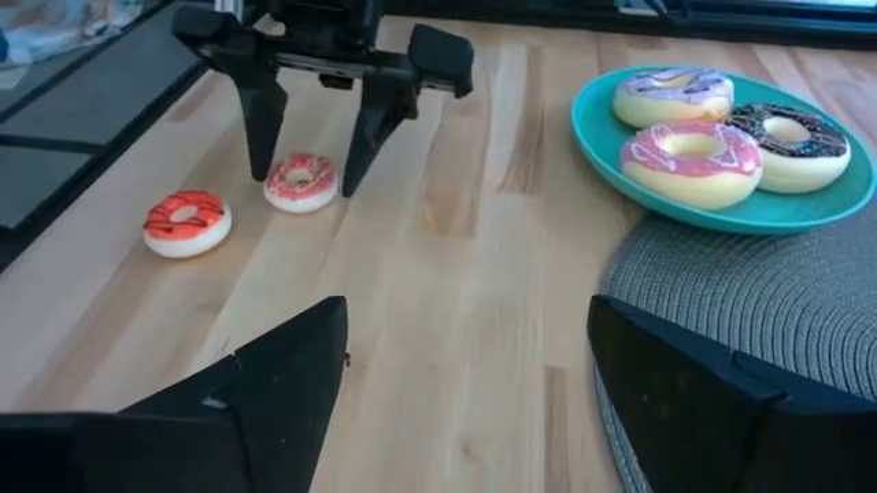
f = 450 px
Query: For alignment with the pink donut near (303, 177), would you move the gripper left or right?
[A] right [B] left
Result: B
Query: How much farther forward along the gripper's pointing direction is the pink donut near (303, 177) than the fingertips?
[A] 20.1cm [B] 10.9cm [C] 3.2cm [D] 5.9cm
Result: A
